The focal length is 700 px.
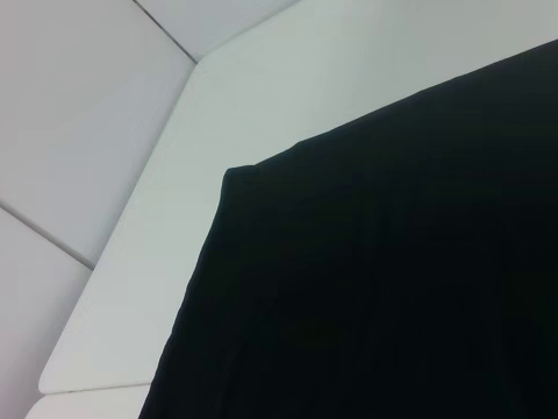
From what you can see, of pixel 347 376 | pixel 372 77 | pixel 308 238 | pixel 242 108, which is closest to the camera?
pixel 347 376

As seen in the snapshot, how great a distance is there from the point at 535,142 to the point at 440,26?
23.2cm

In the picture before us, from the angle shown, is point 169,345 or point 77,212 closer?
point 169,345

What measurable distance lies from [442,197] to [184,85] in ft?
2.117

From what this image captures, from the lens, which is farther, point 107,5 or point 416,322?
point 107,5

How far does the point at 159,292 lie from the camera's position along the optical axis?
2.529 feet

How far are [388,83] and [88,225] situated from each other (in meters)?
0.460

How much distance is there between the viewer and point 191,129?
980mm

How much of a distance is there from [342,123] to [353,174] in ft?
0.302

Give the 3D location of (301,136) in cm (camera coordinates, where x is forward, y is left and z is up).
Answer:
(76.4, -2.5, 7.9)

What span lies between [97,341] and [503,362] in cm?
51.0

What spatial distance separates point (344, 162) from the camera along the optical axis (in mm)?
670

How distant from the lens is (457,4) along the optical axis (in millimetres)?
708

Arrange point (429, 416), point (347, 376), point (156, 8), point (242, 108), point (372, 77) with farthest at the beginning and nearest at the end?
point (156, 8), point (242, 108), point (372, 77), point (347, 376), point (429, 416)

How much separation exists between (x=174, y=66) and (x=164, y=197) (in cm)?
27.7

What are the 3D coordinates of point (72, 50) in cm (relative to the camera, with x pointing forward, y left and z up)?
(96.5, 28.0, 21.6)

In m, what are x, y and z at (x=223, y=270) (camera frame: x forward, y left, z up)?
(0.702, 0.055, -0.061)

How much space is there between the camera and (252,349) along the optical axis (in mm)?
595

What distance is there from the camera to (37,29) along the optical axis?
932 mm

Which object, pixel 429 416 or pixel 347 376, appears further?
pixel 347 376

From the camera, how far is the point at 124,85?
3.350 ft

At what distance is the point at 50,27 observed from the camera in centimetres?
94.5

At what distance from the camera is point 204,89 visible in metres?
1.035
